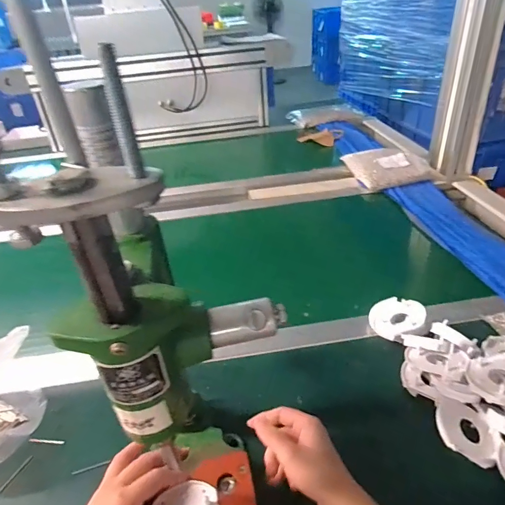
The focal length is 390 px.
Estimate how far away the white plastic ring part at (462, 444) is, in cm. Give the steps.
Opposite edges: (438, 396), (494, 466)
True span ≈ 9.3 cm
Span in pixels = √((494 - 438)² + (466 - 396)²) = 90 px
Depth = focal length × true span / span in pixels = 390 × 9.3 / 90 = 40.3 cm
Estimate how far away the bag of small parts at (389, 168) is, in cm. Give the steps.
Opposite edges: (341, 158), (436, 176)
True span ≈ 25.3 cm
Span in pixels = √((436 - 341)² + (176 - 158)²) = 97 px
Depth = focal length × true span / span in pixels = 390 × 25.3 / 97 = 101.7 cm
